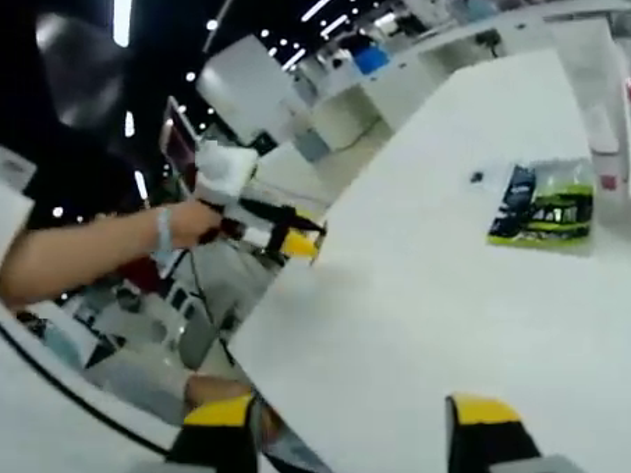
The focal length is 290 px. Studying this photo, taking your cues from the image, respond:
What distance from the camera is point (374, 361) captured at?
0.268 m

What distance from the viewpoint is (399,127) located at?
2897 mm

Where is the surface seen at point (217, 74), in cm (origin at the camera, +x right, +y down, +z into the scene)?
(-159.5, -257.8, 392.7)

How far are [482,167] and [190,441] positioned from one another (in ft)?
1.477

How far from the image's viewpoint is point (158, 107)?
160.23 inches

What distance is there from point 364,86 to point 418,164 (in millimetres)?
2634

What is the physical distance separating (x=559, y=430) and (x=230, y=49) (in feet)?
17.181

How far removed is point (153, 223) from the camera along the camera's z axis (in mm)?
354

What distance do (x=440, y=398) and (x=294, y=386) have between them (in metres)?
0.184

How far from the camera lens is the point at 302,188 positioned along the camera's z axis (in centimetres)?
215.9

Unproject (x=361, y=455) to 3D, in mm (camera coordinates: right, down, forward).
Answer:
(34, 186, 196)

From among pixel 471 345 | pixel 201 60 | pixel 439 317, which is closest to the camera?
pixel 471 345

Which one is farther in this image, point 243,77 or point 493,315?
point 243,77

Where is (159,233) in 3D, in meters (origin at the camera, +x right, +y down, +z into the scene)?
(-0.211, -0.010, 0.354)

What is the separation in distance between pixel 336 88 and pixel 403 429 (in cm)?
352.4

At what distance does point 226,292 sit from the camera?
1549 millimetres

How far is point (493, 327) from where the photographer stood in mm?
204

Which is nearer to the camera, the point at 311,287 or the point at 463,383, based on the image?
the point at 463,383

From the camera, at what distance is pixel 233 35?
3.808 metres

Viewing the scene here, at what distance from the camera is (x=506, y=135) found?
0.389 m

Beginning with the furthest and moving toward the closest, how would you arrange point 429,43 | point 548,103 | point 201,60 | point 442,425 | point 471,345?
point 201,60, point 429,43, point 548,103, point 471,345, point 442,425

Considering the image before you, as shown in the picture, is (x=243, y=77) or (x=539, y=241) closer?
(x=539, y=241)

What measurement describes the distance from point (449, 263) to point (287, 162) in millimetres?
1926
